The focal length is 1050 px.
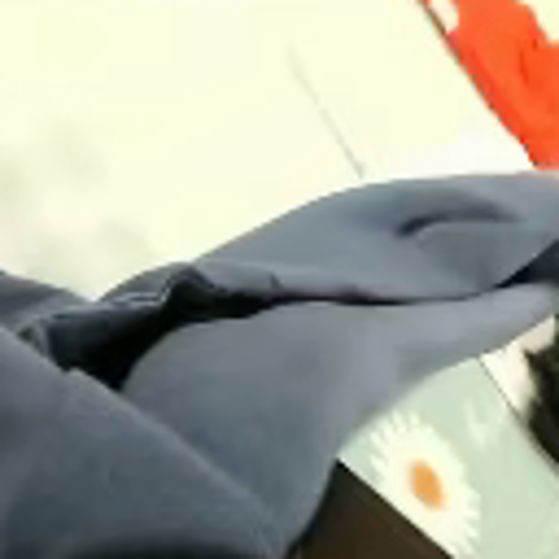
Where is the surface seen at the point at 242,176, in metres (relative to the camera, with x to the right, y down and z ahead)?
(-0.030, -0.084, 0.858)

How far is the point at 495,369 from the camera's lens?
975mm

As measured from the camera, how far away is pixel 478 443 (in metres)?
0.901

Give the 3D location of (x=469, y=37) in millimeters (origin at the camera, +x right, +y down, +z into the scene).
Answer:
(219, -280, 1214)

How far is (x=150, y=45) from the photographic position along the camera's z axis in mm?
866

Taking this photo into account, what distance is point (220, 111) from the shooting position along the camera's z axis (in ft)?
2.894

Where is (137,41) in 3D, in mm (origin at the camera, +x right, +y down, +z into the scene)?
(-115, -194, 857)

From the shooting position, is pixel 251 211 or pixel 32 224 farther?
pixel 251 211

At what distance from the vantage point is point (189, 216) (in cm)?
79.4

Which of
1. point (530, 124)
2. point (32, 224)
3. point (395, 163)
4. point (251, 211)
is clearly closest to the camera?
point (32, 224)

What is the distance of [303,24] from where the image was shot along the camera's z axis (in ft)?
3.410

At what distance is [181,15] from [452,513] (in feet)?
1.568

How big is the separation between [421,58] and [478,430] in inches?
17.90

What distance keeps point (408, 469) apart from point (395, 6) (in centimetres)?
58.3

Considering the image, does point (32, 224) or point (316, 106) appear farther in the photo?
point (316, 106)

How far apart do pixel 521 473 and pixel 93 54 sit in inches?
19.95

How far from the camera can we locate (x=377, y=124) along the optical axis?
3.401 ft

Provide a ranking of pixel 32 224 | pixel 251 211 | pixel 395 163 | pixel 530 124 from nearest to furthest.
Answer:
pixel 32 224
pixel 251 211
pixel 395 163
pixel 530 124

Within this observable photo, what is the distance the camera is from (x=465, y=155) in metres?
1.120

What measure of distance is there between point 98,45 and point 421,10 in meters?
0.526

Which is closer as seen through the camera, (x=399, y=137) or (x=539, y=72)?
(x=399, y=137)

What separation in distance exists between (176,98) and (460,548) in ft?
1.391

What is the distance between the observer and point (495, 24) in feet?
4.184
